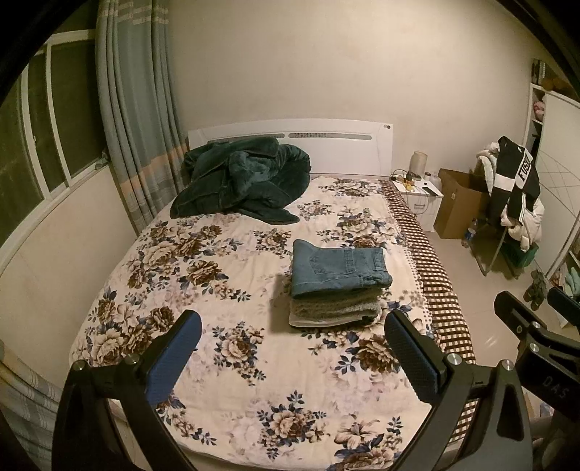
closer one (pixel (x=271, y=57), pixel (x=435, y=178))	Pixel (x=271, y=57)
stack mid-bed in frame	True
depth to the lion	Not in the image
